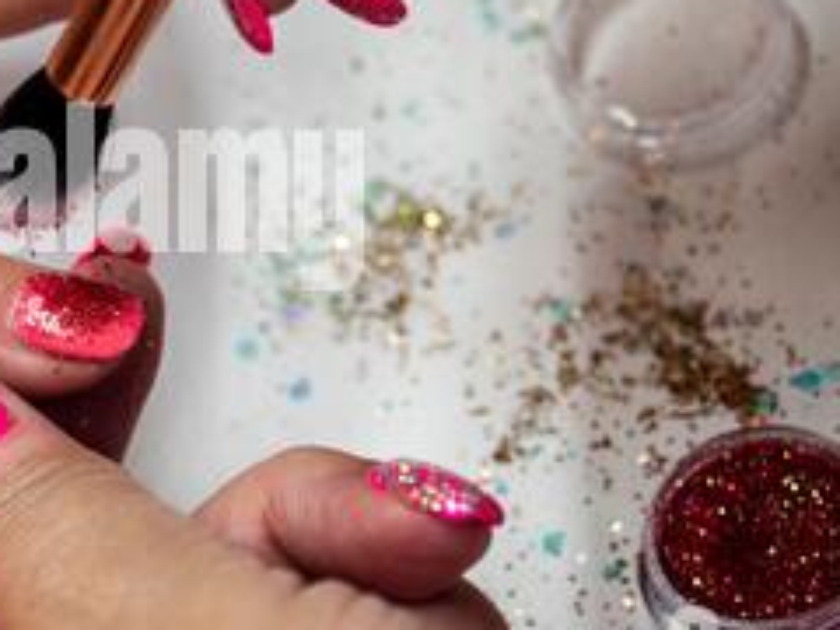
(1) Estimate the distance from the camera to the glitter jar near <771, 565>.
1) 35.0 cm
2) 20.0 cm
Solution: 1
